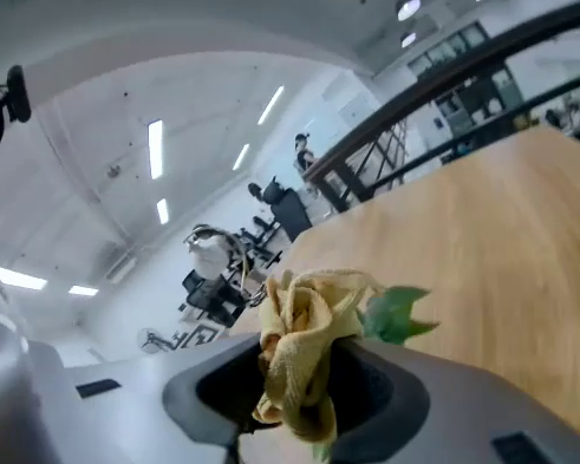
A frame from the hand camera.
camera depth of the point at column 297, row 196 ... 129 centimetres.
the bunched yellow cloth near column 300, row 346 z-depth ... 7 centimetres.
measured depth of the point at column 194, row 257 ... 61 centimetres.
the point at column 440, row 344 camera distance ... 15 centimetres.
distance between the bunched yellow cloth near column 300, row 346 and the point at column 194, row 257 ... 64 centimetres.
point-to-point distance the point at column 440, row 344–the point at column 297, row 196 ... 121 centimetres.
